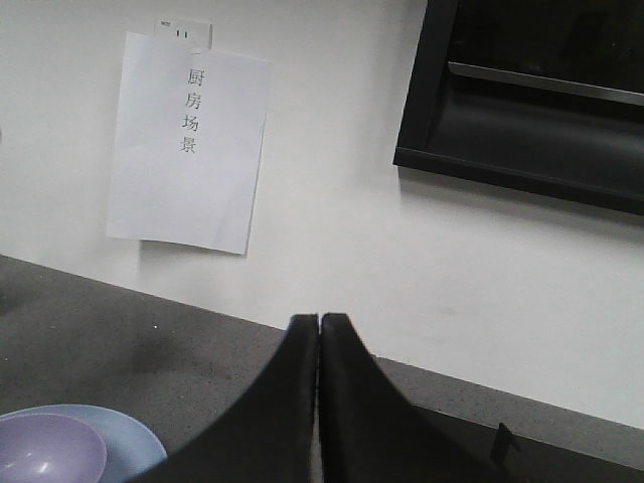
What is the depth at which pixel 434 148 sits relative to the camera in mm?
624

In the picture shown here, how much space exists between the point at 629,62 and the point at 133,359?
27.39 inches

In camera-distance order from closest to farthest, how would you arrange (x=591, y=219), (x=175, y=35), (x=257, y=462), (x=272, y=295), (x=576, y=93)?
(x=257, y=462) < (x=576, y=93) < (x=591, y=219) < (x=175, y=35) < (x=272, y=295)

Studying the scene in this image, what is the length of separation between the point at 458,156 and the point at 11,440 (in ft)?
1.82

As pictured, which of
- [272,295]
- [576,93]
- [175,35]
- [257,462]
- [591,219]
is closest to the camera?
[257,462]

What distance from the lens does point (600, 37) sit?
556 millimetres

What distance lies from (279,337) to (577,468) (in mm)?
418

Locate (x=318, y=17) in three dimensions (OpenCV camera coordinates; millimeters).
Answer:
(-8, -272, 655)

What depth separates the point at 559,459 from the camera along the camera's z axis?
590 mm

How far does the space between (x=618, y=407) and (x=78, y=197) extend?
86.3cm

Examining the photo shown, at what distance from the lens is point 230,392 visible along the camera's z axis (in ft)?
2.06

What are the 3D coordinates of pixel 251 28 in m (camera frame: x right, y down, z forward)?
(-0.099, -0.267, 0.678)

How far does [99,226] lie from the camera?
32.39 inches

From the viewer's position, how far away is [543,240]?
65.4 centimetres

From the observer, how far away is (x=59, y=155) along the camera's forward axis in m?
0.81

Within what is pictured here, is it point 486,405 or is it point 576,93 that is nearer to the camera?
point 576,93

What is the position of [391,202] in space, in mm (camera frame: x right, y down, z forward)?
(94, -31, 692)

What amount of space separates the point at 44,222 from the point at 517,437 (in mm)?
790

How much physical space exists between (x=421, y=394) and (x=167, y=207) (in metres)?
0.45

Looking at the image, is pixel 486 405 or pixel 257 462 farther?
pixel 486 405

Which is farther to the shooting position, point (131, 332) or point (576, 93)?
point (131, 332)

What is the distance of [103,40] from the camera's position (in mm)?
736

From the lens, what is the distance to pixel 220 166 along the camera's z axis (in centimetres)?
72.3
